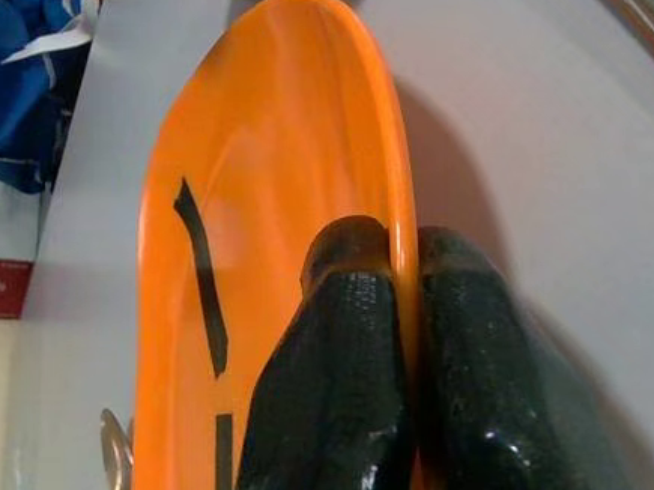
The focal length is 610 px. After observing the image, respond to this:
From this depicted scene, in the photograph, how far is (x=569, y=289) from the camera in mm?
103

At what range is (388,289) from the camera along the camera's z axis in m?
0.072

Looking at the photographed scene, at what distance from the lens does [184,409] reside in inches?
9.62

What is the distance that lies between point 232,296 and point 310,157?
0.214 feet

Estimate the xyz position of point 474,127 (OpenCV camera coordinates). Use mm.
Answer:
(31, -25, 128)

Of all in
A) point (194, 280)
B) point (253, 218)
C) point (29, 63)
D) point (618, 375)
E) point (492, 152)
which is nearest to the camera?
point (618, 375)

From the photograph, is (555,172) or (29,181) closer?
(555,172)

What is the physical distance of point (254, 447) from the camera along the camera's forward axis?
6.2cm

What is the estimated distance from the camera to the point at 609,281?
0.097 m

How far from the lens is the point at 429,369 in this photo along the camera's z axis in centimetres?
6.8

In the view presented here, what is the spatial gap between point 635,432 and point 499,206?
0.047 metres

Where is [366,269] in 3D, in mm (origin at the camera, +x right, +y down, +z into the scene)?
(5, 3, 75)

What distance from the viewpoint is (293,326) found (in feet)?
0.230

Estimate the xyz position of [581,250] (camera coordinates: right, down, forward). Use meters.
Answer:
(0.043, 0.001, 0.102)

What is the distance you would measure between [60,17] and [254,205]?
729 mm

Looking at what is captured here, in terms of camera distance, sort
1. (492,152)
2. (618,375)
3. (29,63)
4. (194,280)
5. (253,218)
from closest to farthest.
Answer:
(618,375), (492,152), (253,218), (194,280), (29,63)

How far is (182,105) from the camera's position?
9.55 inches

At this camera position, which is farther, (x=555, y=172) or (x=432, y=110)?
(x=432, y=110)

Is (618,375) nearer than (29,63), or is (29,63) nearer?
(618,375)

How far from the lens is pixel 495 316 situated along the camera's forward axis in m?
0.070

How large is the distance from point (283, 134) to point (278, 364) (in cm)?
12.6

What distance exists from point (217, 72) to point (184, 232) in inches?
2.91

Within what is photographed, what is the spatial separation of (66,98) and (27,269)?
0.287m
